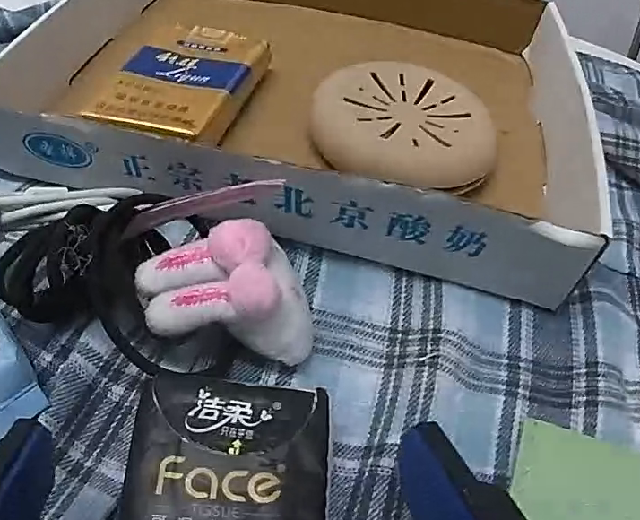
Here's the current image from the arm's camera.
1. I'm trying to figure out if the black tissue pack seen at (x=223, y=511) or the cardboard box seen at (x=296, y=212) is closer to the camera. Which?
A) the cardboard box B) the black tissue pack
B
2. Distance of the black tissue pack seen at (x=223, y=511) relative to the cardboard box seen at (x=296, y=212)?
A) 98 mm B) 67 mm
A
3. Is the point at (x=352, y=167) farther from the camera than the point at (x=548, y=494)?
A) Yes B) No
A
